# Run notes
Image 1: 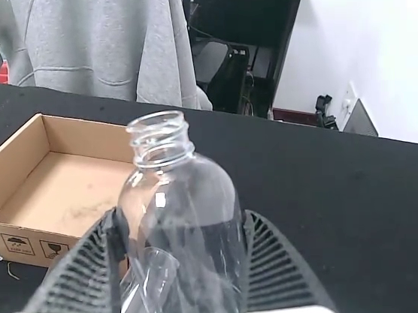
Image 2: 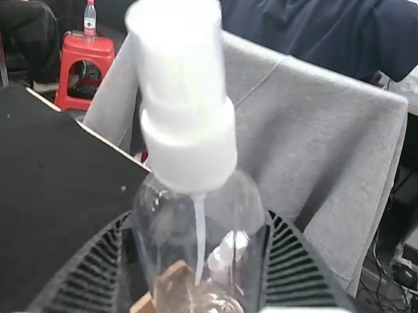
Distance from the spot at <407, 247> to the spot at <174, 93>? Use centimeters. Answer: The distance is about 204.5 centimeters.
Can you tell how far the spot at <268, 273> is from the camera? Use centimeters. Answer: Around 9.8 centimeters.
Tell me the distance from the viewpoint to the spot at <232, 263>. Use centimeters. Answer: It's about 11.5 centimeters away.
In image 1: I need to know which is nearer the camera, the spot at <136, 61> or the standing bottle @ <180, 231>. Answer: The closer one is the standing bottle @ <180, 231>.
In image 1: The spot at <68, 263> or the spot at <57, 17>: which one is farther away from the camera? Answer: That would be the spot at <57, 17>.
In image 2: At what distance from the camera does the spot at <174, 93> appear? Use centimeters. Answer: Maybe 7.6 centimeters.
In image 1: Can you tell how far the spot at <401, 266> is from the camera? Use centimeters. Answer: Looks like 31.8 centimeters.
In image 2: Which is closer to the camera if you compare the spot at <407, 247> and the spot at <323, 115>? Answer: Pretty sure it's the spot at <323, 115>.
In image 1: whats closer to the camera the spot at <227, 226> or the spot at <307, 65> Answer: The spot at <227, 226> is closer to the camera.
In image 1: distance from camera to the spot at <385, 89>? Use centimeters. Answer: I'd say 122.8 centimeters.
